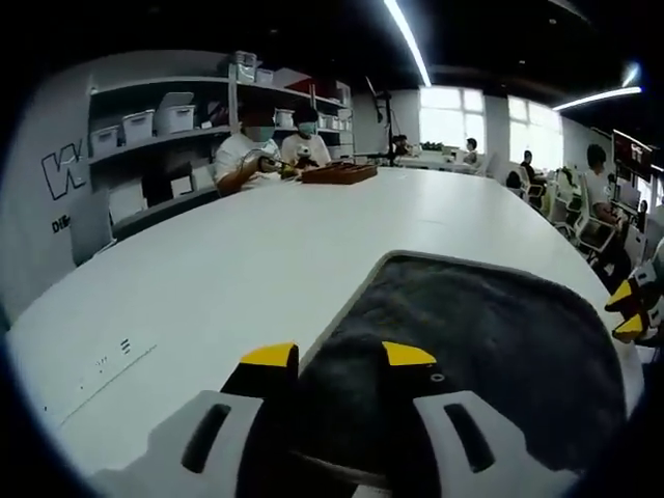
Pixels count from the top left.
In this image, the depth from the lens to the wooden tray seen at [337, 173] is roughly 34.2 inches.
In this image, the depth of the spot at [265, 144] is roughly 47.9 inches.
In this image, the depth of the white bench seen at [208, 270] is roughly 11.4 inches.
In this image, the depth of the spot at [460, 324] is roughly 6.5 inches.
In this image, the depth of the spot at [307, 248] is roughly 13.4 inches.
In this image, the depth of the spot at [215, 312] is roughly 8.1 inches.
